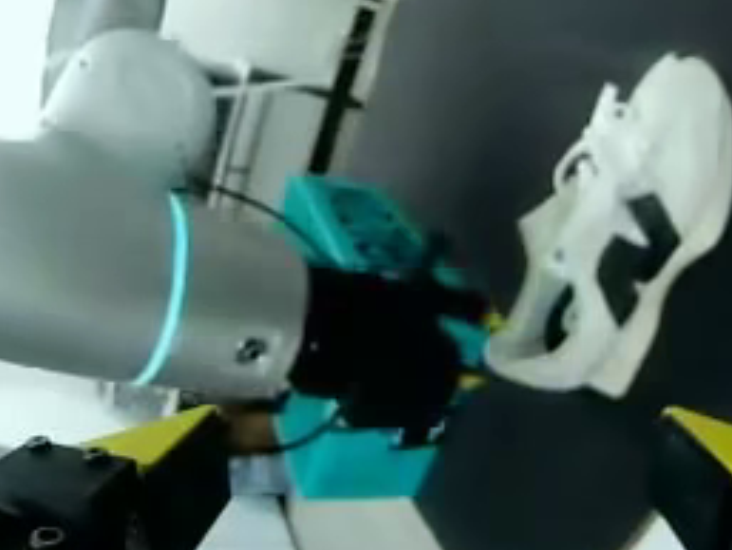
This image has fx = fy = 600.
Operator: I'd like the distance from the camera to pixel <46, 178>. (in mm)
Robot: The camera sees pixel <46, 178> at a depth of 224 millimeters.
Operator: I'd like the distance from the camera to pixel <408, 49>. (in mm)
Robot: The camera sees pixel <408, 49> at a depth of 962 millimeters.
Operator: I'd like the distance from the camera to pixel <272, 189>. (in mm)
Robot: The camera sees pixel <272, 189> at a depth of 3462 millimeters.
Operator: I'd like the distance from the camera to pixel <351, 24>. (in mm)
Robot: The camera sees pixel <351, 24> at a depth of 3157 millimeters.
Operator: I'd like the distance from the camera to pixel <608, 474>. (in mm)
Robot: The camera sees pixel <608, 474> at a depth of 472 millimeters.
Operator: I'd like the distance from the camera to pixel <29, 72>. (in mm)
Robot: The camera sees pixel <29, 72> at a depth of 2719 millimeters.
